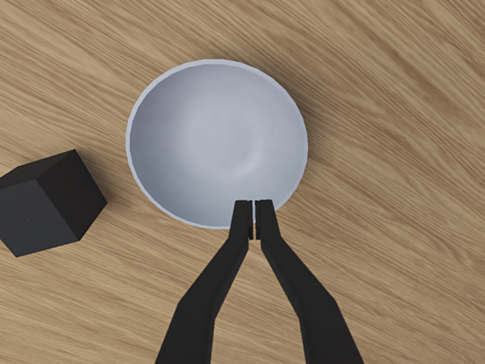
| the cube seen at x=48, y=203 depth value | 23.0 centimetres |
| relative depth the spot at x=122, y=338 wrt the bowl seen at x=215, y=142 | 13.4 centimetres |
| nearer of the spot at x=362, y=355 and the spot at x=213, y=217 | The spot at x=213, y=217 |
| straight-line distance the spot at x=472, y=89 to the spot at x=362, y=355 | 37.6 centimetres |
| deeper object, the spot at x=419, y=231 vs the spot at x=165, y=117 | The spot at x=419, y=231 |
| the spot at x=472, y=89 depth (from camera) | 25.5 centimetres |
